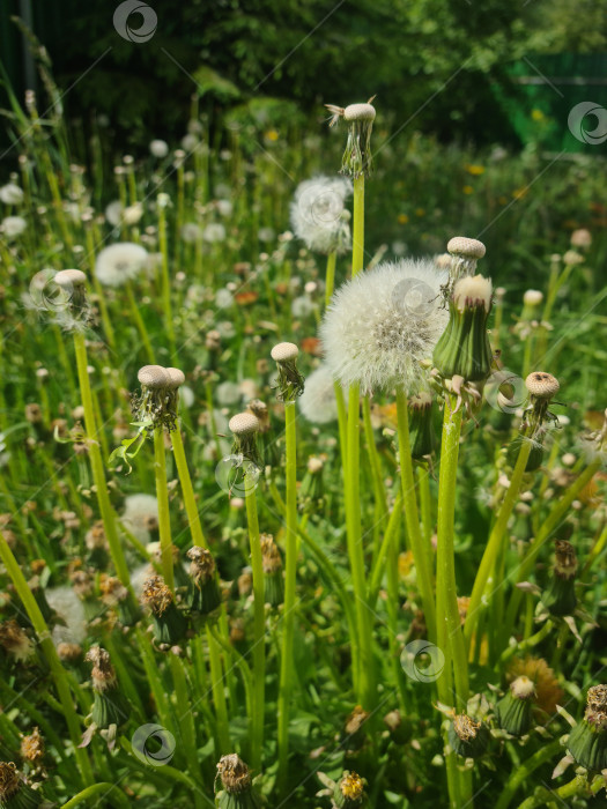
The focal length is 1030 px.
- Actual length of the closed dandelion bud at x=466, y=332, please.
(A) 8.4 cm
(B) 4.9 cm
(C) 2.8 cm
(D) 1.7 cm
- (C) 2.8 cm
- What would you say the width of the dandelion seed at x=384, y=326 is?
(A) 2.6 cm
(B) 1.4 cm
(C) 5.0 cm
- (C) 5.0 cm
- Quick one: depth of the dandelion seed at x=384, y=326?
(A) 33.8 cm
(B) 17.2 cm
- (A) 33.8 cm
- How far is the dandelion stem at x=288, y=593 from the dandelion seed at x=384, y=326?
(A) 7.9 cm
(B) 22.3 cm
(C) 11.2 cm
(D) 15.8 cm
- (C) 11.2 cm
